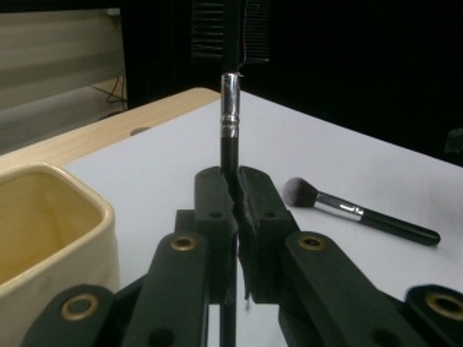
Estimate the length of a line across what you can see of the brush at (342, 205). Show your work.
Real size: about 16.3 cm
Opposite edges: (283, 188), (437, 233)
Size in pixels = sqrt((437 - 283)^2 + (233 - 188)^2) = 160 px
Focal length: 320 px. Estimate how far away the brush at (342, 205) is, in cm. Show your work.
Depth = focal length * real size / size in pixels = 320 * 16.3 / 160 = 32.6 cm
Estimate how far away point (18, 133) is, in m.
1.557
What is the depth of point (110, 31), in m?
1.630
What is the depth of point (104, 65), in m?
1.698
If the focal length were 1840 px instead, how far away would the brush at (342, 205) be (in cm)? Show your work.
Depth = focal length * real size / size in pixels = 1840 * 16.3 / 160 = 187.4 cm
